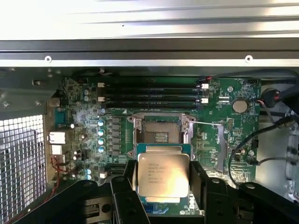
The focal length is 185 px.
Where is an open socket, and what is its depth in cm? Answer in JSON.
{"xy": [161, 133], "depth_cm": 27.7}
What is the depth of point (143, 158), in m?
0.142
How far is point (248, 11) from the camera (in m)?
0.282
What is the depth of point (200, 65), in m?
0.124
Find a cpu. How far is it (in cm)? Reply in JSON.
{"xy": [163, 175], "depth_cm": 14.1}
